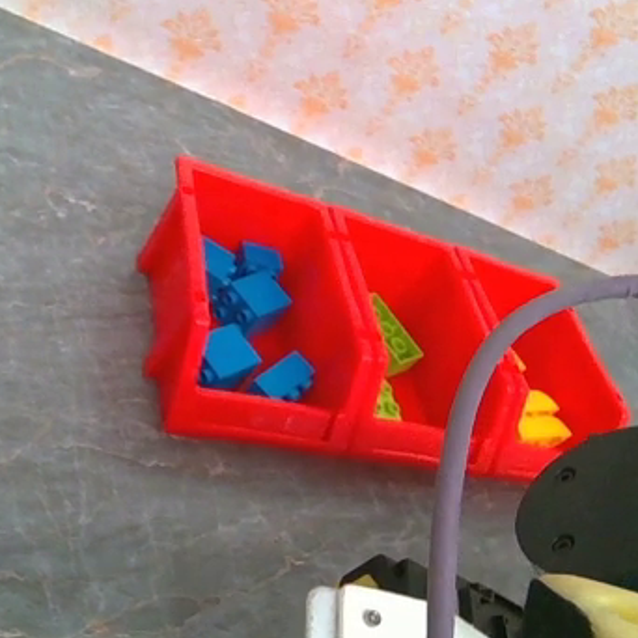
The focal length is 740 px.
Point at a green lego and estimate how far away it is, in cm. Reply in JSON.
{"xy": [403, 351], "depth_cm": 55.8}
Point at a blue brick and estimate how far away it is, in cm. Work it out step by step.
Pixel: (254, 301)
Endpoints: (231, 284), (272, 325)
Apparent size = sqrt((272 - 231)^2 + (325 - 284)^2) = 58 px
True size ≈ 4.2 cm
Distance from the camera = focal length * true size / apparent size = 740 * 4.2 / 58 = 53.6 cm
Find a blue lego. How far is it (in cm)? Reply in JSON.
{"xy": [288, 381], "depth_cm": 46.6}
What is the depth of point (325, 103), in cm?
74.5
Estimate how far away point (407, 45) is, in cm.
70.3
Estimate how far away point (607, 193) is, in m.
0.842
